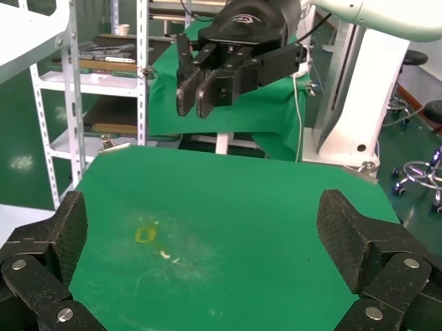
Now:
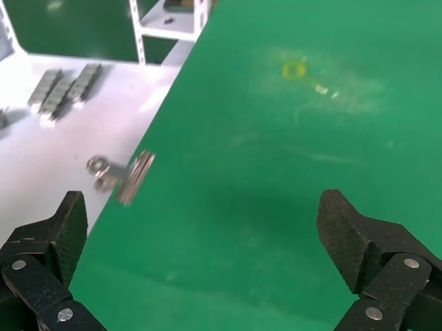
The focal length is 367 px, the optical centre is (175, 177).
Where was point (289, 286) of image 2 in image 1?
out of view
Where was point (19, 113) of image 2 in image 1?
out of view
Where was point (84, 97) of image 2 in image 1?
out of view
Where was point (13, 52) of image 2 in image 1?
out of view
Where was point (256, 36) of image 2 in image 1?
[120, 197]
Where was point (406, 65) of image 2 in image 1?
[238, 230]
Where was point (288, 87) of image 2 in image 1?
[137, 252]
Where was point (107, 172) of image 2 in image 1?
out of view
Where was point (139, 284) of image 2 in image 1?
out of view
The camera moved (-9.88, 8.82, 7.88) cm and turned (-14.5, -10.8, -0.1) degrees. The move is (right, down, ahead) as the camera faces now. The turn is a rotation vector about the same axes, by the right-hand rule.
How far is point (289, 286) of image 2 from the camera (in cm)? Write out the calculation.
Same point in image 1: out of view, so can't triangulate
Depth by eye ~ 28.7 cm
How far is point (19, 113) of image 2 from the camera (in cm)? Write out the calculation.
Same point in image 1: out of view, so can't triangulate
Depth by eye ~ 63.1 cm
